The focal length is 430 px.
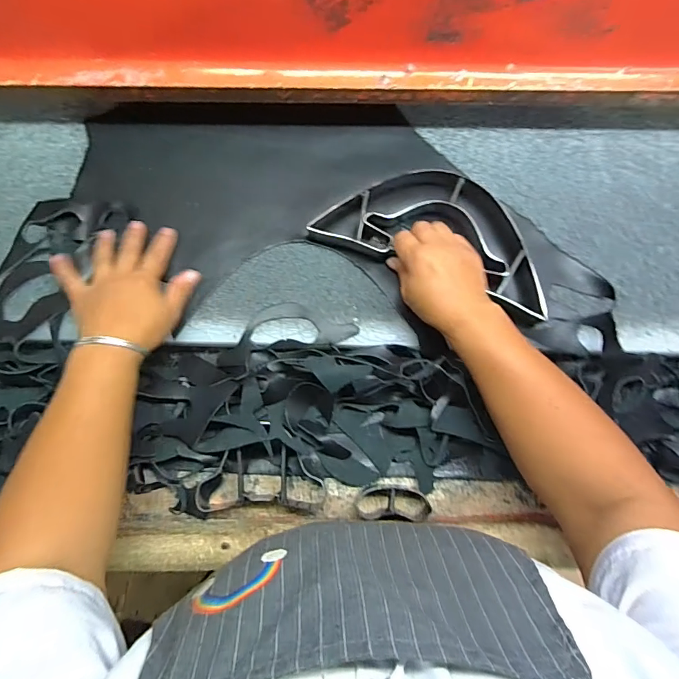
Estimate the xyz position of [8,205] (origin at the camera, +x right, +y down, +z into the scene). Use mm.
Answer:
(-391, -158, 507)

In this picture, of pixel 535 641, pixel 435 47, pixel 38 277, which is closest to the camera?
pixel 535 641

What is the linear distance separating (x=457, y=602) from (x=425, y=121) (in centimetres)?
50.9

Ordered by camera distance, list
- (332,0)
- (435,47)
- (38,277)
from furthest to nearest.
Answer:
1. (38,277)
2. (435,47)
3. (332,0)

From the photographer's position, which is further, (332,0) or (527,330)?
(527,330)

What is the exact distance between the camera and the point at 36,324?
0.48 metres

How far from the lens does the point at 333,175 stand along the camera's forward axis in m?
0.52

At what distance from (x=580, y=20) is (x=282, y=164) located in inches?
13.10

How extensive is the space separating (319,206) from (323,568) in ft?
1.28

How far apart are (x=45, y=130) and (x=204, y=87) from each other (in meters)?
0.22

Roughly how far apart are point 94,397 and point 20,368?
175 mm

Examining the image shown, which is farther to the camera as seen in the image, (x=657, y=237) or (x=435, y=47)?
(x=657, y=237)

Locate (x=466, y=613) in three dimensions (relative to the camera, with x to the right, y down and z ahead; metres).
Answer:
(0.069, 0.149, 0.234)

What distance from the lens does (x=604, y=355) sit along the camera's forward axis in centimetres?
46.7

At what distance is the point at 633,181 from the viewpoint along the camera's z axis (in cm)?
51.7

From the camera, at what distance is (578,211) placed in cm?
51.5

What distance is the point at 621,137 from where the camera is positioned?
52.6cm

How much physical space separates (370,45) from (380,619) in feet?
1.67

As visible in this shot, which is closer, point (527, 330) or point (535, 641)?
point (535, 641)

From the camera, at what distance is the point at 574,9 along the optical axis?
39.1cm

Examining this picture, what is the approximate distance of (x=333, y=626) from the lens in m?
0.22

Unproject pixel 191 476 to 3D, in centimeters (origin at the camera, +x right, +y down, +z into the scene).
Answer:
(-16.1, 15.0, 46.8)

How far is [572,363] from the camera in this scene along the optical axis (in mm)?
515
